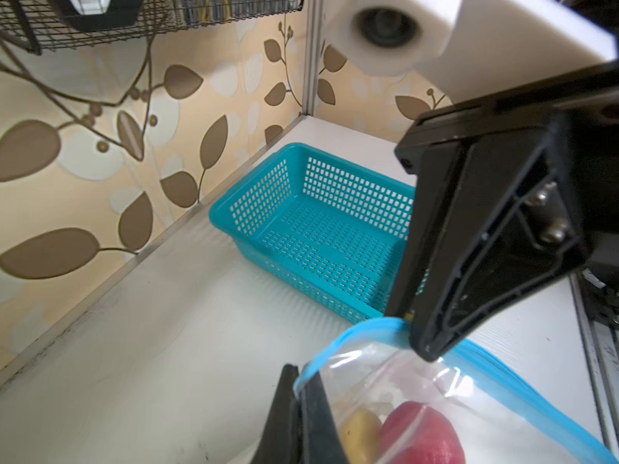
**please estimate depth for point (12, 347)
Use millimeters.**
342 millimeters

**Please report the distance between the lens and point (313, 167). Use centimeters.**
53.3 centimeters

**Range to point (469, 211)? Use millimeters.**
95 millimeters

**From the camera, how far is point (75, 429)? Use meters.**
0.296 meters

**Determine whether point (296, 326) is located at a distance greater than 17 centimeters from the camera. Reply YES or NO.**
YES

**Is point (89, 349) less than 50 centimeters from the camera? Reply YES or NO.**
YES

